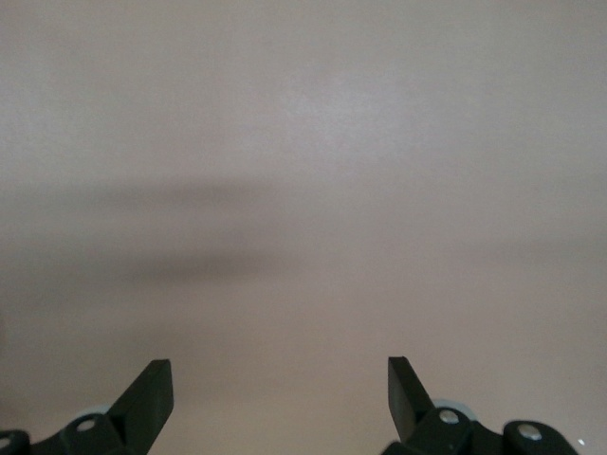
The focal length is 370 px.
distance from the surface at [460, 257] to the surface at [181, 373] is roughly 43.2 cm
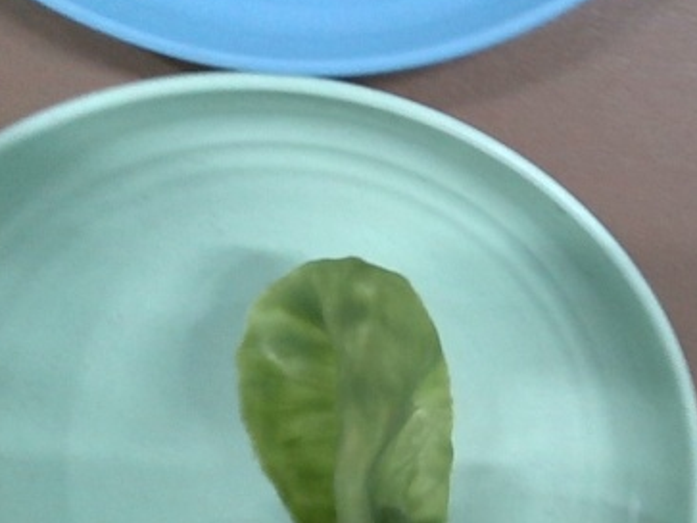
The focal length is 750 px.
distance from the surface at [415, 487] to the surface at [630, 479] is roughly 6.6 cm
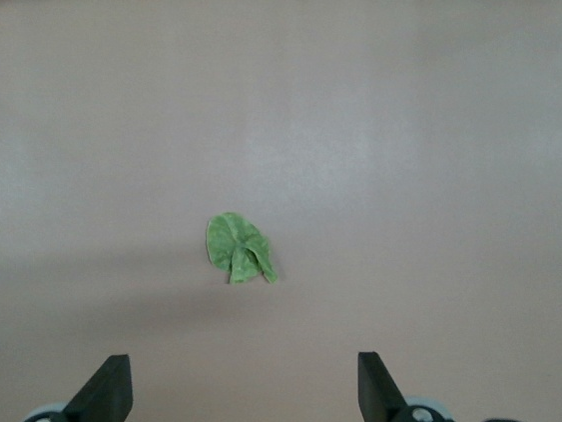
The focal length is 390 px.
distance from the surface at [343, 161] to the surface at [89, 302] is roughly 46.5 cm
